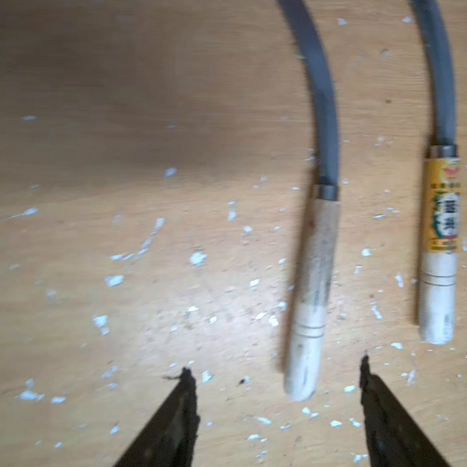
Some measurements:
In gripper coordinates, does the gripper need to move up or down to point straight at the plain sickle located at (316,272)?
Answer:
Down.
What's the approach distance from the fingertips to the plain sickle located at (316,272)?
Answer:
9.4 centimeters.
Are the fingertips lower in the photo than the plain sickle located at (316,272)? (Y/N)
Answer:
Y.
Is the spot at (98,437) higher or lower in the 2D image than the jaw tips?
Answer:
Lower.
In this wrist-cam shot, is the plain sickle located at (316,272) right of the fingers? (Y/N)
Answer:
Y.
